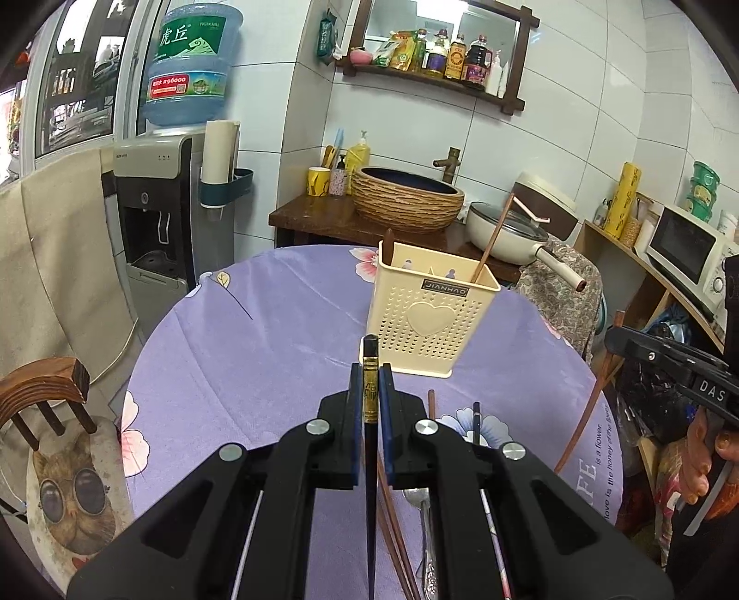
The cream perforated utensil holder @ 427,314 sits 320 mm from the camera.
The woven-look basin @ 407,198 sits 755 mm from the camera.
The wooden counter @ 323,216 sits 843 mm from the camera.
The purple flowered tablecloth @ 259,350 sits 357 mm from the camera.
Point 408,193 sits 745 mm from the camera.
